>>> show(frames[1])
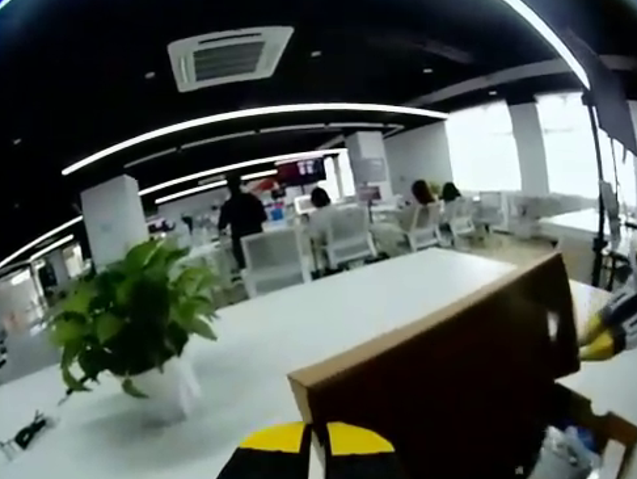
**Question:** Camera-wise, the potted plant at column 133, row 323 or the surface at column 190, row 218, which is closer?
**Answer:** Comparing the potted plant at column 133, row 323 and the surface at column 190, row 218, the smaller distance from the camera belongs to the potted plant at column 133, row 323.

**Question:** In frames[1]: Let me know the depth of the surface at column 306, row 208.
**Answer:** Along the camera's viewing axis, the surface at column 306, row 208 is 3.34m out.

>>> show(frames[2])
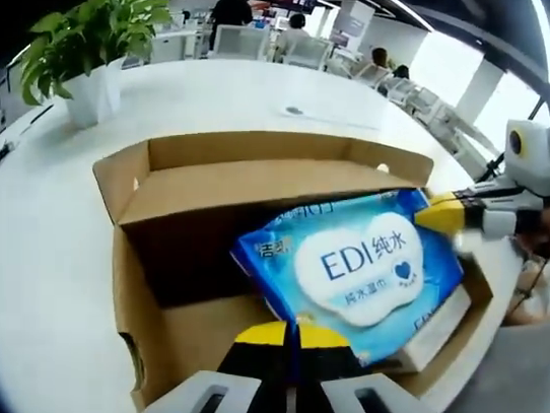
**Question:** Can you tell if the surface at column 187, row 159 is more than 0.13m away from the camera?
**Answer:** yes

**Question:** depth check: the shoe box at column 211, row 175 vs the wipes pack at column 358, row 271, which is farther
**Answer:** Given the shoe box at column 211, row 175 and the wipes pack at column 358, row 271, the farther one from the lens is the shoe box.

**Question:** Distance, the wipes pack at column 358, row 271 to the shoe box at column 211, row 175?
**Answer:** The segment joining the wipes pack at column 358, row 271 and the shoe box at column 211, row 175 has a length of 0.16m.

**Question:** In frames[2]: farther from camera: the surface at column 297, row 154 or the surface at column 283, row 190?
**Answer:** Given the surface at column 297, row 154 and the surface at column 283, row 190, the farther one from the lens is the surface at column 297, row 154.

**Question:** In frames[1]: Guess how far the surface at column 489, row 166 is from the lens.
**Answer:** The camera is separated from the surface at column 489, row 166 by 4.35m.

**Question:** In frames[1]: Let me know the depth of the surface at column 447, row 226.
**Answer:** The camera sees the surface at column 447, row 226 at a depth of 3.26m.

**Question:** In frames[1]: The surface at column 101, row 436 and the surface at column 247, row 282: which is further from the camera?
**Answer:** Of the surface at column 101, row 436 and the surface at column 247, row 282, the more remote from the camera is the surface at column 247, row 282.

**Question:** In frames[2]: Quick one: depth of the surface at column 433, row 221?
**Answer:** The estimated depth of the surface at column 433, row 221 from the camera is 0.15m.

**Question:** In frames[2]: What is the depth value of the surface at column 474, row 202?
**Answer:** The camera sees the surface at column 474, row 202 at a depth of 0.12m.

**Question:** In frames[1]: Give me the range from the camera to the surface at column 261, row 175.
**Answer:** The surface at column 261, row 175 sits 5.89m from the camera.

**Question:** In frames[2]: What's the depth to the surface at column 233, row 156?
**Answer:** Relative to the camera, the surface at column 233, row 156 sits at a depth of 0.27m.

